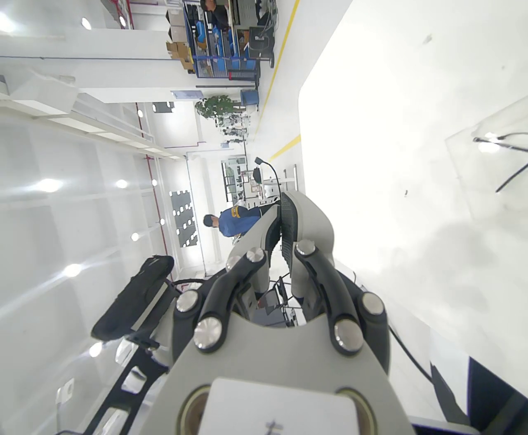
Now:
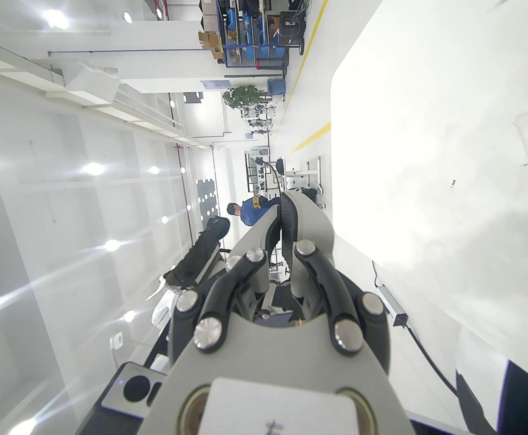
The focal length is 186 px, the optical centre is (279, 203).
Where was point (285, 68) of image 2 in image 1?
[257, 80]
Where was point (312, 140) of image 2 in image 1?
[288, 149]
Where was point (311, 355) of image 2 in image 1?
on the gripper
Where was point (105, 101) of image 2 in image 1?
[61, 112]
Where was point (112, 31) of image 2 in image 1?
[70, 38]
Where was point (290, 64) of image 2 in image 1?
[261, 76]
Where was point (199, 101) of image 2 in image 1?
[169, 111]
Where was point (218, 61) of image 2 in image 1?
[189, 71]
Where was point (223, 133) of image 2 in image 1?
[197, 143]
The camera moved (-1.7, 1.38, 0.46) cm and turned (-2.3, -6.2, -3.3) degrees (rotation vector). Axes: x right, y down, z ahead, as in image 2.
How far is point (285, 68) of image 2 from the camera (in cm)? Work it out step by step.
Match in image 1: (257, 80)
Lens distortion: small
With the camera's turn undone = (257, 80) rotated by (2.3, 6.2, 3.3) degrees = (284, 69)
Parallax in x = 284 − 285 = -1 px, too small to triangulate
Depth ≈ 474.3 cm
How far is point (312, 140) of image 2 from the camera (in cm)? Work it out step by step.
Match in image 1: (288, 149)
Lens distortion: small
With the camera's turn undone = (288, 149) rotated by (2.3, 6.2, 3.3) degrees = (312, 141)
Parallax in y = 141 − 140 = 1 px, too small to triangulate
Depth ≈ 318.2 cm
